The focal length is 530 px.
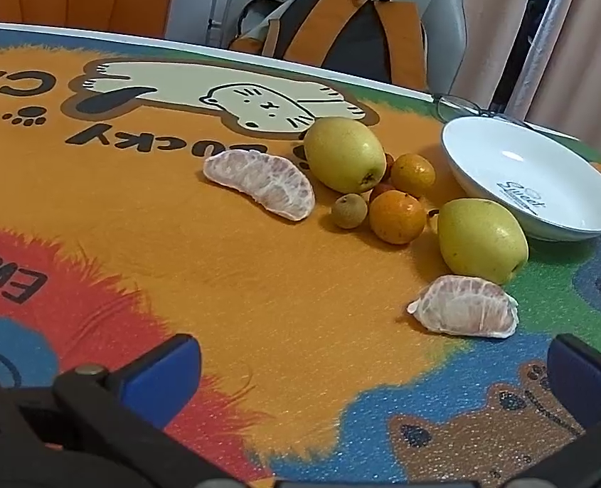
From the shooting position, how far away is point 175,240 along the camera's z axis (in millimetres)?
361

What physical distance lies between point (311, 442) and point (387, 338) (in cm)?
9.5

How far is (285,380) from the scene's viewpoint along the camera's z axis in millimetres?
290

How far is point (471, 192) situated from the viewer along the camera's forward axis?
0.447 meters

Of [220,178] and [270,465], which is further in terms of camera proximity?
[220,178]

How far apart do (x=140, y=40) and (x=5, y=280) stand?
0.448 m

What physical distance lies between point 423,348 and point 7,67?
530mm

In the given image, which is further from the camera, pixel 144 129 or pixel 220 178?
pixel 144 129

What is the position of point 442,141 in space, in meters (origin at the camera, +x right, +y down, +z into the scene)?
(0.132, -0.096, 0.478)

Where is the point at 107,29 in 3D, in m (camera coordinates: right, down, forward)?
(-0.444, -0.463, 1.055)

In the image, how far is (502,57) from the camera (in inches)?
66.82

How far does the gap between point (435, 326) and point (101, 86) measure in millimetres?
415

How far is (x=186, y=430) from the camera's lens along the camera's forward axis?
253 mm

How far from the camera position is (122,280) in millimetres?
322

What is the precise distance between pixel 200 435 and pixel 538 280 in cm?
29.8

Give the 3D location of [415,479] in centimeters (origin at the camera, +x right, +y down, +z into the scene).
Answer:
(5.6, 12.3, 25.2)

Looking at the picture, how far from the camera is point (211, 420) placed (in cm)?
26.1

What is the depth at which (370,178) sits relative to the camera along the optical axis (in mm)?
423

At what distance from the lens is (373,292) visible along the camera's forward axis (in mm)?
360

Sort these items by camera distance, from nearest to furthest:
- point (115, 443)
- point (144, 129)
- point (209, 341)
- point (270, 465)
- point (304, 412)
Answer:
1. point (115, 443)
2. point (270, 465)
3. point (304, 412)
4. point (209, 341)
5. point (144, 129)

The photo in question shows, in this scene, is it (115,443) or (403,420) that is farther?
(403,420)

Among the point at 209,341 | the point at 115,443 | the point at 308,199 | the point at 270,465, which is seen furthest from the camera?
the point at 308,199

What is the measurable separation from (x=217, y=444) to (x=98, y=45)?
1.772 ft
